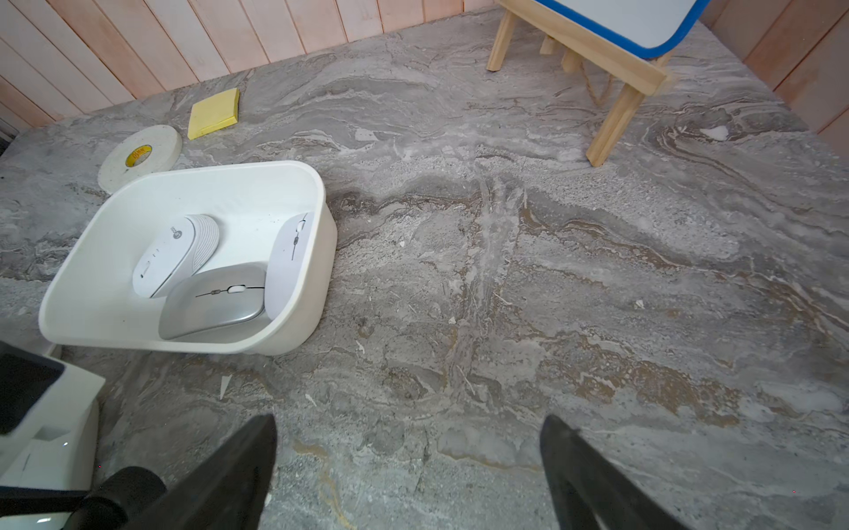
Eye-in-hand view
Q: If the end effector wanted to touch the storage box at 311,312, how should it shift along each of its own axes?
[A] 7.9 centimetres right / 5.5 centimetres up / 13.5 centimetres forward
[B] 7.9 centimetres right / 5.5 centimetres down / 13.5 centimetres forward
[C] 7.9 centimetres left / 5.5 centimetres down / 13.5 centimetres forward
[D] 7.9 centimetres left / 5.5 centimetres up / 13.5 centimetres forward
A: C
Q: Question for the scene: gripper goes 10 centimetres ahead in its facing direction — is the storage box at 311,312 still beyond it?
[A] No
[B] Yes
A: B
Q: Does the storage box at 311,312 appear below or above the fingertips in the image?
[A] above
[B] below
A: A
